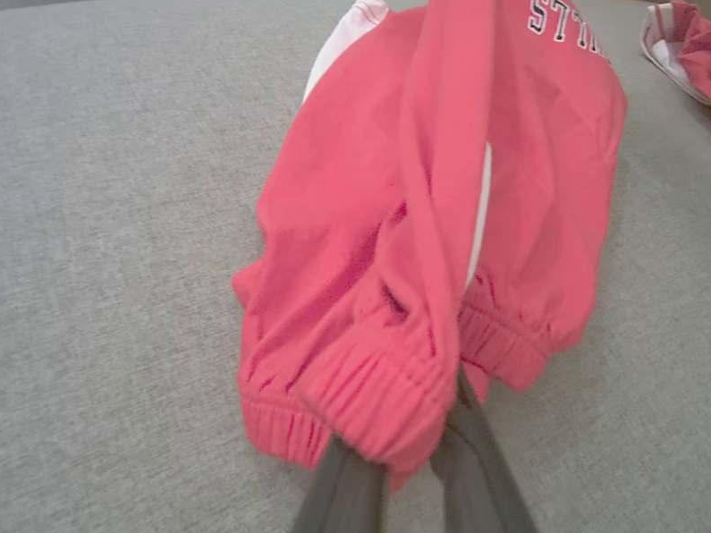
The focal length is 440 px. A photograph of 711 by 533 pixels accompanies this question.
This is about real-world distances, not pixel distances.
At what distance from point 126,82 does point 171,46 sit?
4.5 centimetres

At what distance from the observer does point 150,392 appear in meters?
0.15

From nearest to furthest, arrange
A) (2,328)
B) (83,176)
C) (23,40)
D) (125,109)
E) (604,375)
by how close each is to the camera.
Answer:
(2,328), (604,375), (83,176), (125,109), (23,40)

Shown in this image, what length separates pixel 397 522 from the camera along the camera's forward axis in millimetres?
136

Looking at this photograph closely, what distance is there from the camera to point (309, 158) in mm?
181

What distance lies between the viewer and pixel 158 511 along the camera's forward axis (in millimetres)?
130

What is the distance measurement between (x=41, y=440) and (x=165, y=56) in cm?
21.0

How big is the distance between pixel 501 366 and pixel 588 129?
13.4 cm

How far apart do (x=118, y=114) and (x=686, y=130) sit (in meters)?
0.36

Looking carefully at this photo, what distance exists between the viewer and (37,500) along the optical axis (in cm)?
12.8

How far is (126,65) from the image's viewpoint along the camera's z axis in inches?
9.97

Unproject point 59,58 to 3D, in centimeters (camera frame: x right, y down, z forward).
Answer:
(-15.5, -10.9, 25.3)

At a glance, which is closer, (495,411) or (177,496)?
(177,496)

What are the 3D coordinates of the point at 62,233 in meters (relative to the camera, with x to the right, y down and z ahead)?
(-0.112, -0.012, 0.181)

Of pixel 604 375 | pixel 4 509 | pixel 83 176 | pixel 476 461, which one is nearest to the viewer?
pixel 476 461

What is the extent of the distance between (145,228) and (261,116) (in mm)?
87

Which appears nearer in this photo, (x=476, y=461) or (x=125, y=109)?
(x=476, y=461)

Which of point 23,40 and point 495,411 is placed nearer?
point 495,411

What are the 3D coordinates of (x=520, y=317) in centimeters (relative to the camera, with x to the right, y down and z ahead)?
(5.0, 1.5, 12.7)

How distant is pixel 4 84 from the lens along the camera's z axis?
0.23 metres

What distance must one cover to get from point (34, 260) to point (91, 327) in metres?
0.04

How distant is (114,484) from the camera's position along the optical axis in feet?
0.43

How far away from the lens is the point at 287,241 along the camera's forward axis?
15.3 centimetres
